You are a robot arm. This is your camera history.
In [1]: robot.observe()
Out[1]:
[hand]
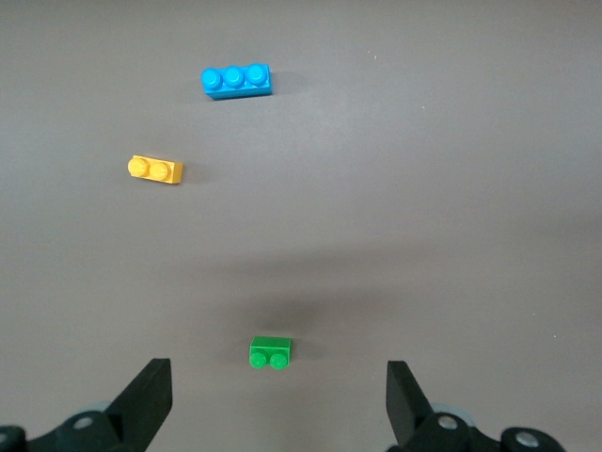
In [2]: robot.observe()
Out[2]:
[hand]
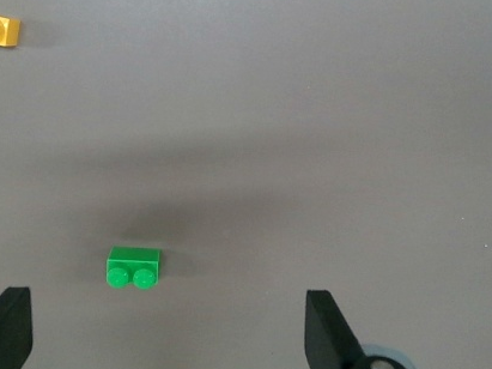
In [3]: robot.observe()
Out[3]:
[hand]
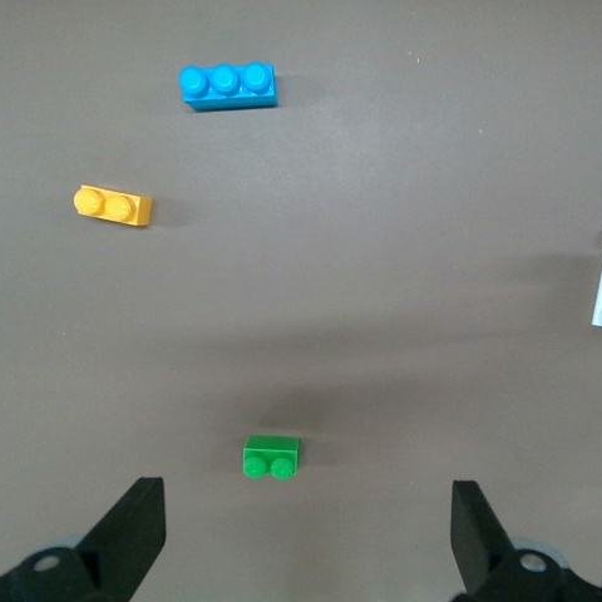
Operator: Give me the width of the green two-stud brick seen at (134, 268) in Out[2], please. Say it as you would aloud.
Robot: sixty-two millimetres
